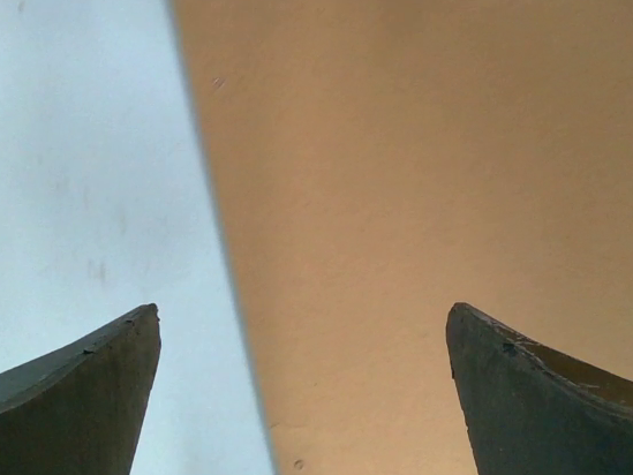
Q1. Next: the point at <411, 25> or the point at <499, 346>, which is closer to the camera?
A1. The point at <499, 346>, I think.

Q2. How far back from the lens is the board at <506, 149> (metres)?
A2. Close to 0.243 m.

Q3. In this picture, how far from the camera is the point at <261, 24> (metres)?
A3. Its depth is about 0.232 m.

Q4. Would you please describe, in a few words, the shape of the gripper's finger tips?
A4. Tapered, with blunt points.

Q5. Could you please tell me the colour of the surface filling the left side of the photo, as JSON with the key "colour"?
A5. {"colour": "pale blue-white"}

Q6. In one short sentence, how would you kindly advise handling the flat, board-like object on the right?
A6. Please grip it gently by an edge, taking care not to scratch its flat surface.

Q7. Can you tell how far the point at <524, 280> is from the camera (metres)?
A7. It's about 0.252 m away.

